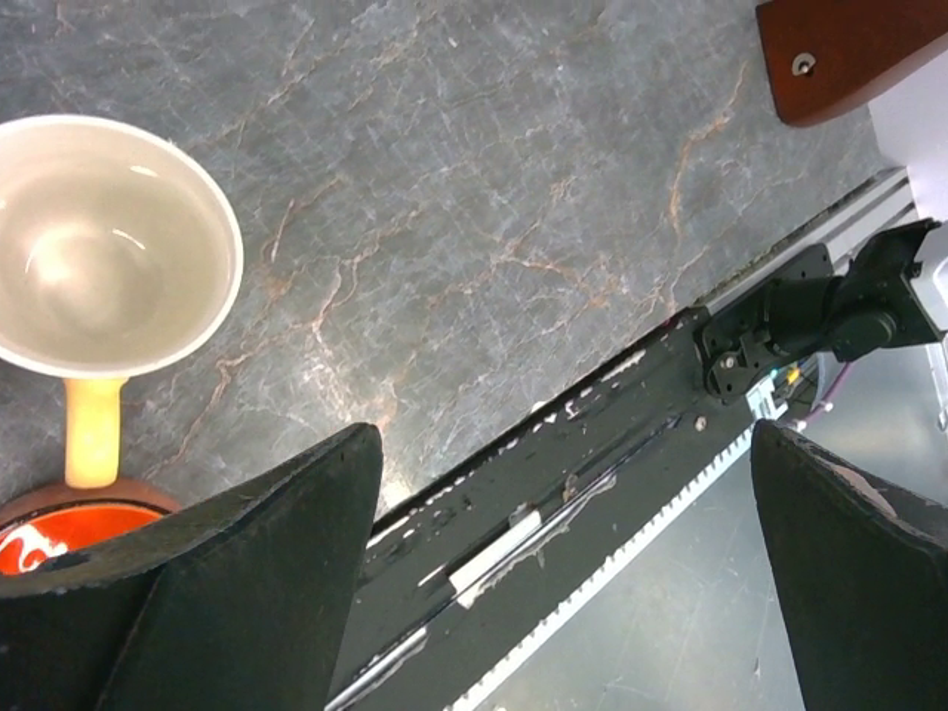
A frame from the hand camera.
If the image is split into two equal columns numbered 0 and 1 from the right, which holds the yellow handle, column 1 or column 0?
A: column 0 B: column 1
B: column 1
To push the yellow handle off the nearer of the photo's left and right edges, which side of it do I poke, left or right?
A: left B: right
B: right
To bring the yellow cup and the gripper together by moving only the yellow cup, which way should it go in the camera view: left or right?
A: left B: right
B: right
